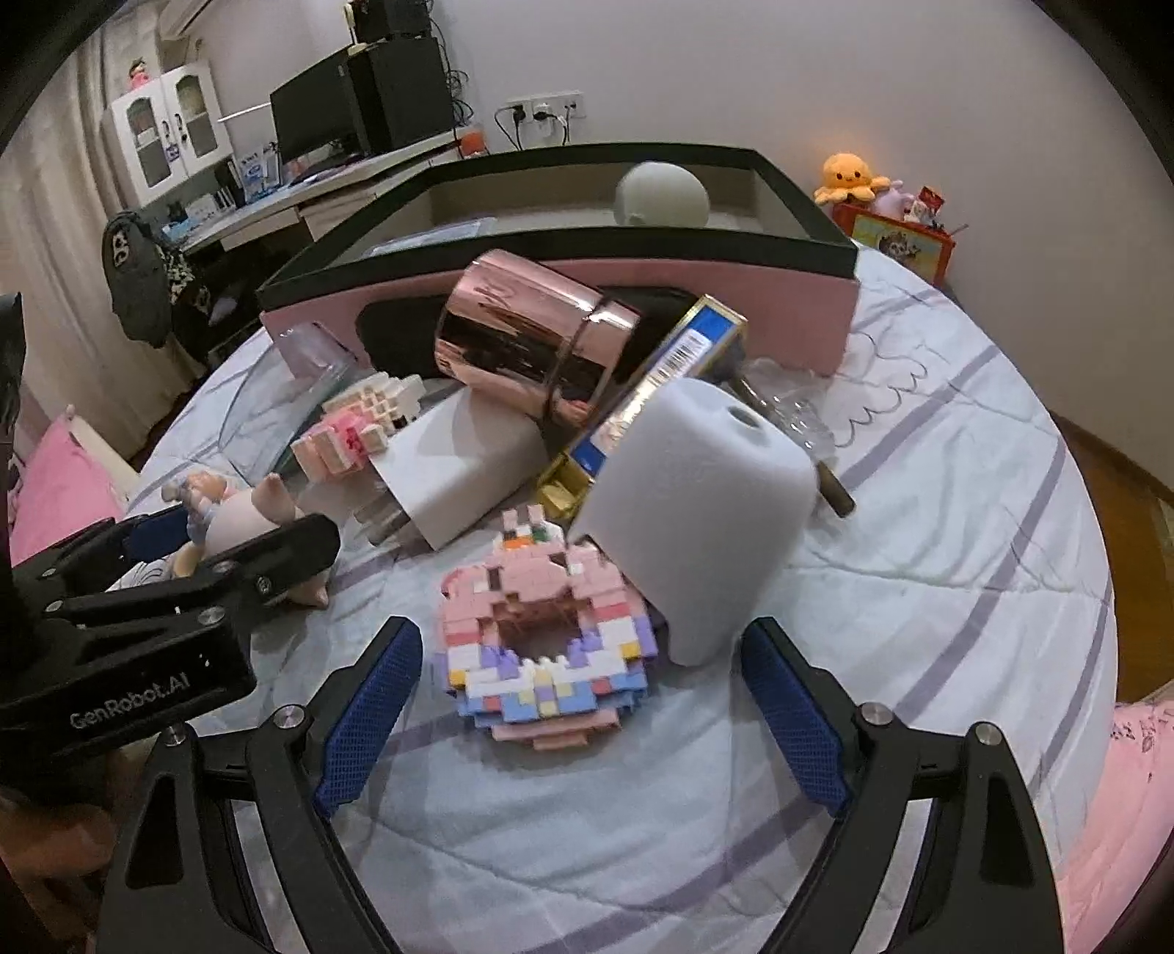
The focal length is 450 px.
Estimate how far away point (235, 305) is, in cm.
123.8
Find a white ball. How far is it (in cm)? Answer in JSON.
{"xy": [661, 195], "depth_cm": 15.5}
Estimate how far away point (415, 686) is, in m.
0.110
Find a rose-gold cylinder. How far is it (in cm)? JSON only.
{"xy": [536, 346], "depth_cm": 12.0}
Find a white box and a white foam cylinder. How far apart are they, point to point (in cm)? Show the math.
White box: pixel (456, 463), depth ~ 13.4 cm
White foam cylinder: pixel (705, 507), depth ~ 8.9 cm
Difference across the image ~ 6.4 cm
Depth difference = 13.4 - 8.9 = 4.5 cm
Straight-line distance = sqrt(difference across the image**2 + depth difference**2) = sqrt(6.4**2 + 4.5**2) = 7.8 cm
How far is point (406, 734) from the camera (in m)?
0.101
